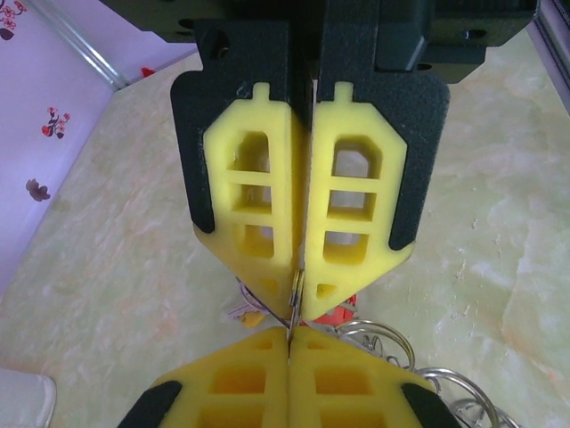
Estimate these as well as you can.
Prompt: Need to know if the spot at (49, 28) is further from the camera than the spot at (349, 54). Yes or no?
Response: Yes.

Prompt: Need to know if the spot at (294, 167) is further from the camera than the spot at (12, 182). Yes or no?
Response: No.

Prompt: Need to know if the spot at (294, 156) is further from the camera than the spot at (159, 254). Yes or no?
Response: No.

